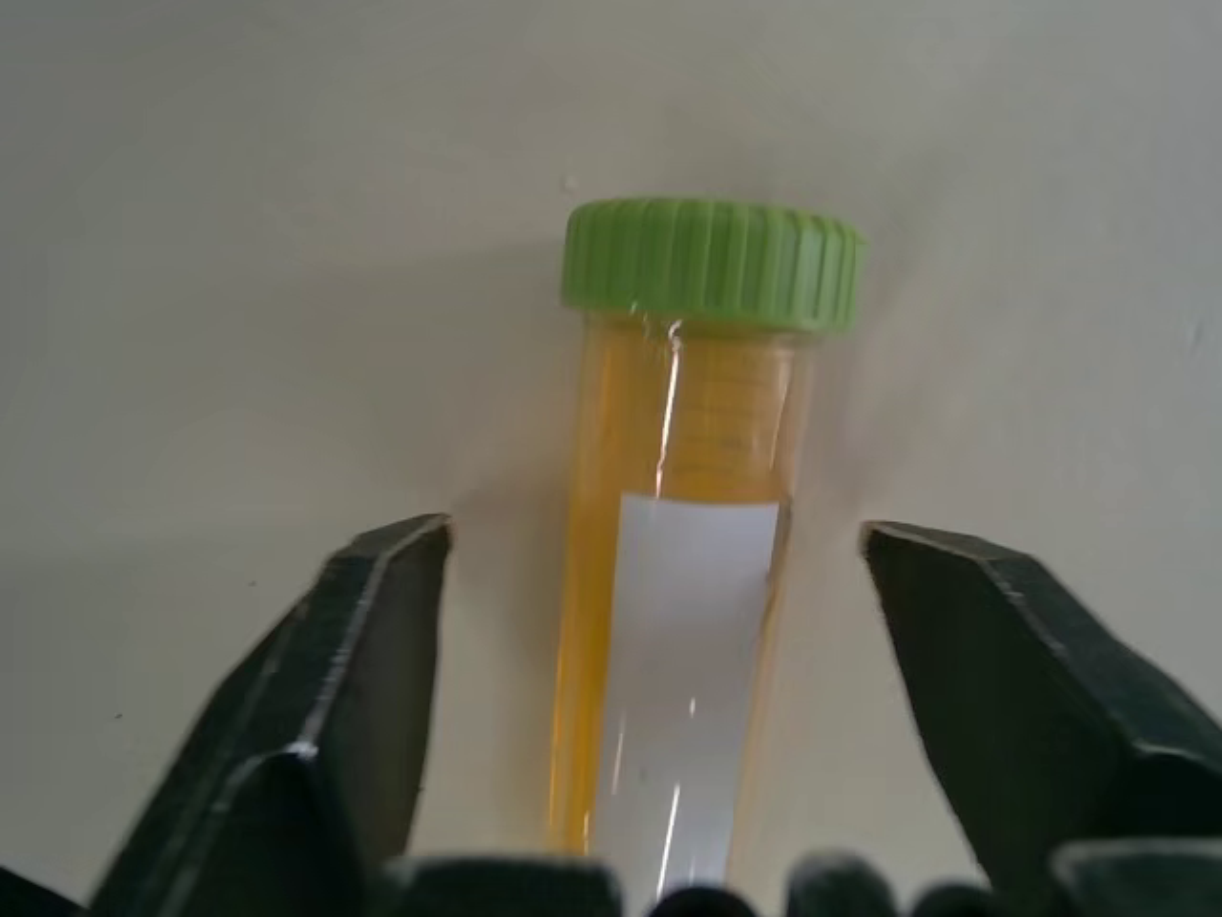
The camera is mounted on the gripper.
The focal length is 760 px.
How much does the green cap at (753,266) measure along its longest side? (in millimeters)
34 millimeters
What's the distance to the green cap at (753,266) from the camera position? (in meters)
0.08 meters
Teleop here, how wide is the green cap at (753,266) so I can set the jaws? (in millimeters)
13 millimeters
